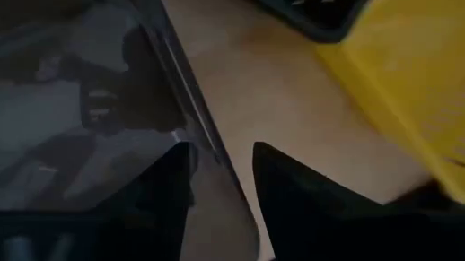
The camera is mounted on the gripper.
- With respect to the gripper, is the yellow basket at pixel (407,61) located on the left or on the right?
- My answer: right.
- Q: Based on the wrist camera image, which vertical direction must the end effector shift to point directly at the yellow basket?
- Up, in the image.
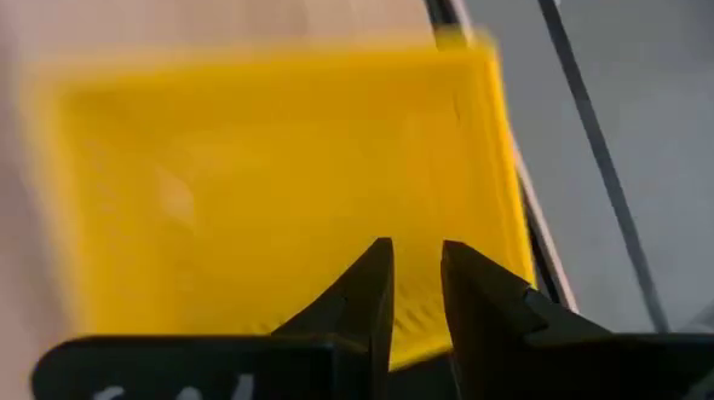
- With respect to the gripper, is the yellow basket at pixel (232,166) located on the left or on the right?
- My answer: left.
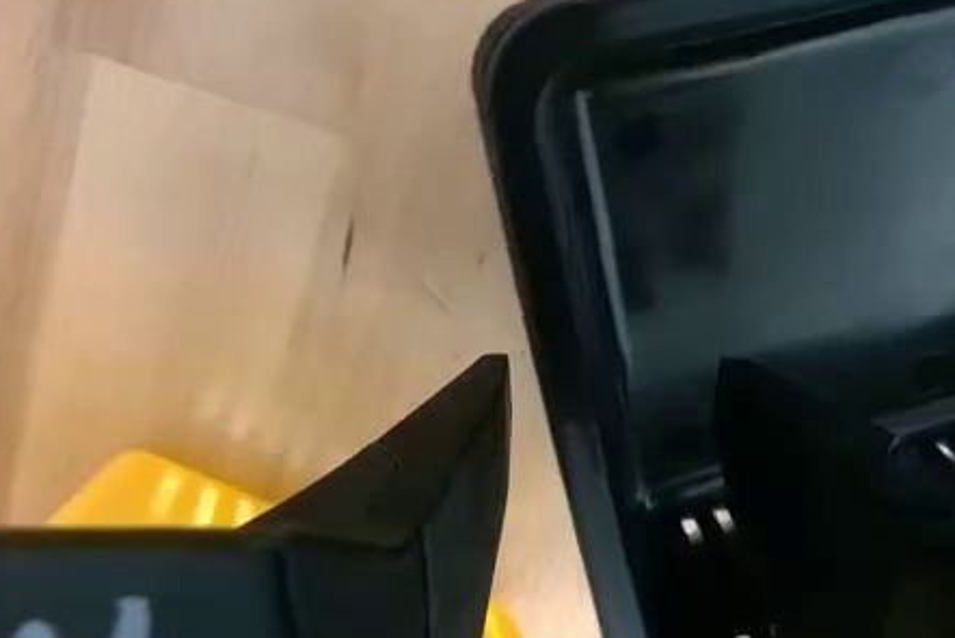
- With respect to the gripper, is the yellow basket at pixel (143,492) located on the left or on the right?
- My answer: left.
